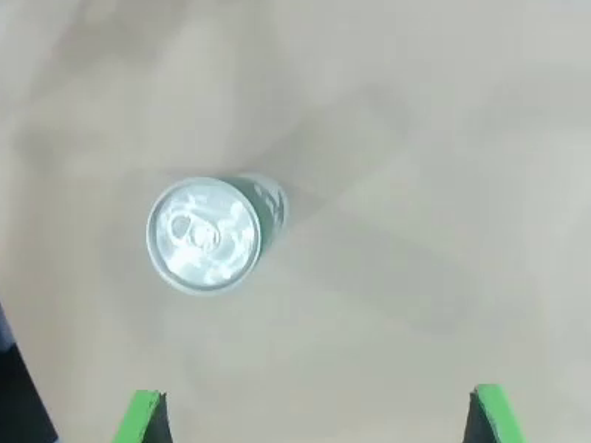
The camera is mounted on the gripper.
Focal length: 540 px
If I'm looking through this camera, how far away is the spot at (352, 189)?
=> 0.350 metres.
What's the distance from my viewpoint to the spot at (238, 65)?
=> 0.346 metres.
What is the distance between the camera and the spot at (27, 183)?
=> 0.369 metres.
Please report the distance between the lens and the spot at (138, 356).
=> 0.378 metres.
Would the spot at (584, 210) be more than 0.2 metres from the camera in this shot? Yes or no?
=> Yes.
